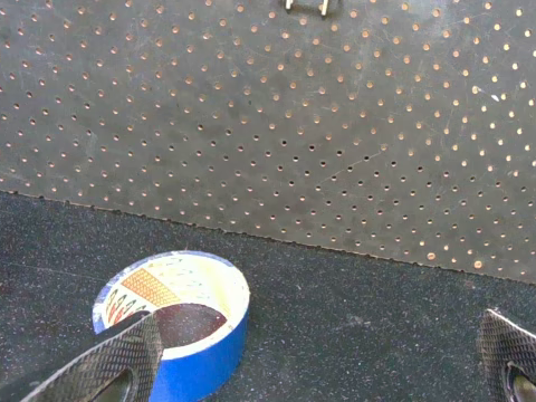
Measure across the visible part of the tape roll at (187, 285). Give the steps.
Real size ≈ 9.4 cm
Edge pixels: (137, 262), (228, 377)
Size in the image = √((228 - 137)² + (377 - 262)²) = 147 px
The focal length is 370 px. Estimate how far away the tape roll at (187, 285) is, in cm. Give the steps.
Depth = focal length × real size / size in the image = 370 × 9.4 / 147 = 23.7 cm
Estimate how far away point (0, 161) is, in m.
0.364
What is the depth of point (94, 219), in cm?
34.8
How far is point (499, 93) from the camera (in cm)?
30.9
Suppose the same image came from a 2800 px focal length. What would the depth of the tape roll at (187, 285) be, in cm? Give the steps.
Depth = focal length × real size / size in the image = 2800 × 9.4 / 147 = 179.0 cm
